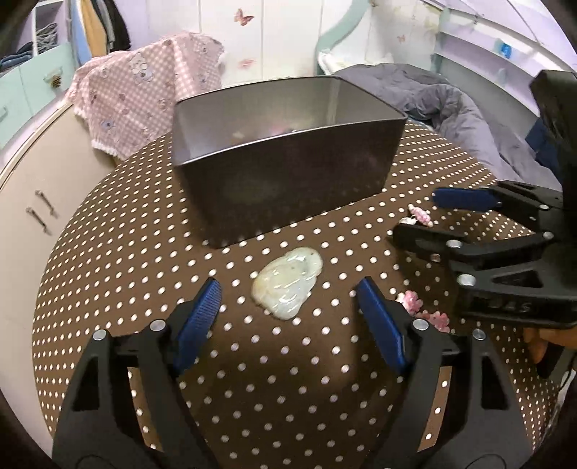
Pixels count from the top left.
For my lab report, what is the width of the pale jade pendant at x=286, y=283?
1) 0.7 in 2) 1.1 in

2

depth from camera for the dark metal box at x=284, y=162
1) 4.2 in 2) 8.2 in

1

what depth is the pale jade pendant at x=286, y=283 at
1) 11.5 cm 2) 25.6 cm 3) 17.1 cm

1

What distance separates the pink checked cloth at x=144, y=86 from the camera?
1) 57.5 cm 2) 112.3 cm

1

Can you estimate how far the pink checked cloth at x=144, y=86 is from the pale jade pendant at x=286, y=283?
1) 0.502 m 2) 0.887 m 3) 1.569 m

2

